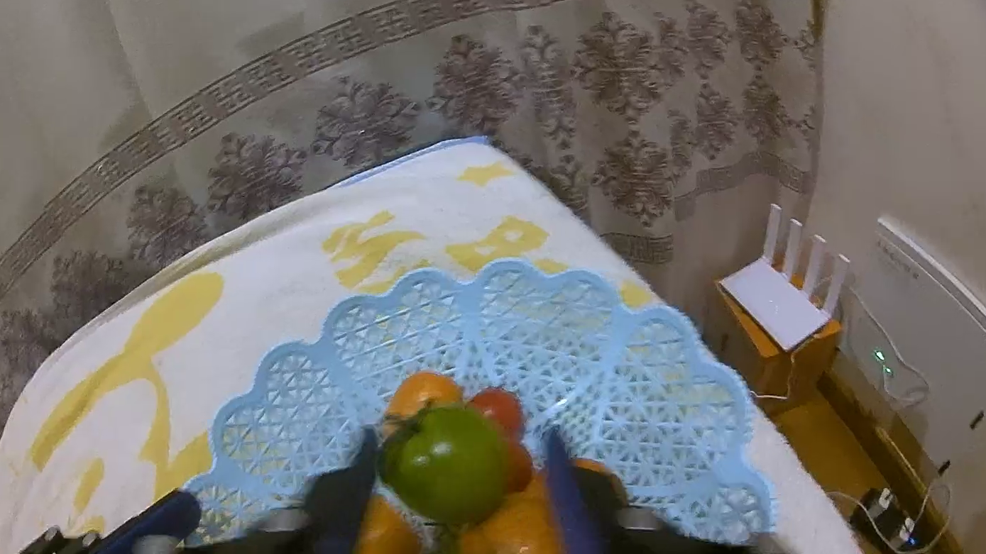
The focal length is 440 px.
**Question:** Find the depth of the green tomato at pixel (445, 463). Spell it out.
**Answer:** One hundred one millimetres

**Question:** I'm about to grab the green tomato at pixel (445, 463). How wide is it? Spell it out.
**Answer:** Thirty-one millimetres

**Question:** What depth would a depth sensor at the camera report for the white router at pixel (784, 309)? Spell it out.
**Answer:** Six hundred ninety-seven millimetres

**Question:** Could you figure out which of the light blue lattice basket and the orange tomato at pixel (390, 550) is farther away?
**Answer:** The light blue lattice basket

